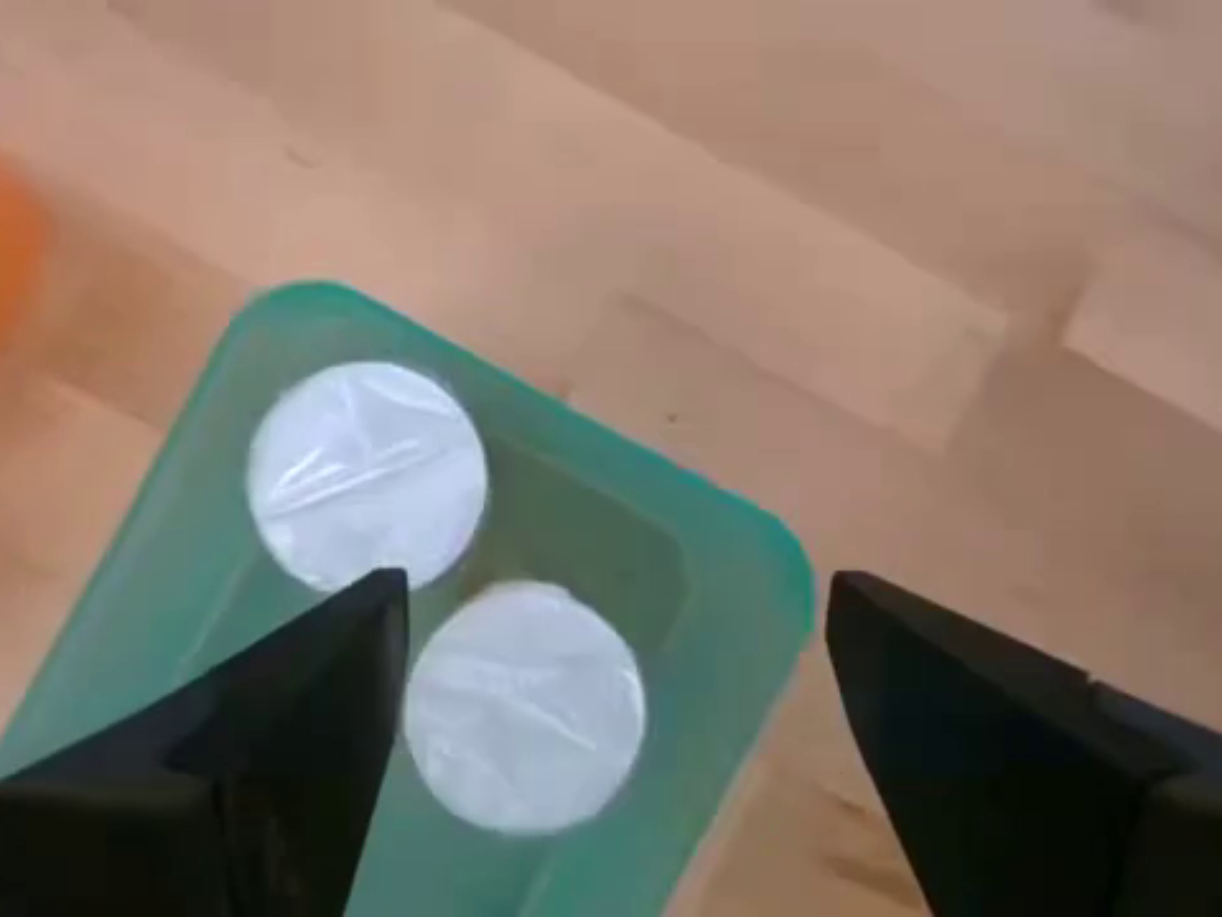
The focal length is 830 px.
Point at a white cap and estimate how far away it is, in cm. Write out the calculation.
Location: (523, 704)
Opposite edges: (439, 629), (609, 799)
Size in pixels = √((609 - 439)² + (799 - 629)²) = 240 px
Real size ≈ 4.4 cm
Distance = focal length · real size / size in pixels = 830 · 4.4 / 240 = 15.2 cm
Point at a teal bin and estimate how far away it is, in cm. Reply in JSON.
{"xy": [609, 523], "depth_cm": 22.5}
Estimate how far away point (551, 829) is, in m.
0.152
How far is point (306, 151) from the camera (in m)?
0.230
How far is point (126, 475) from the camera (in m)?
0.224
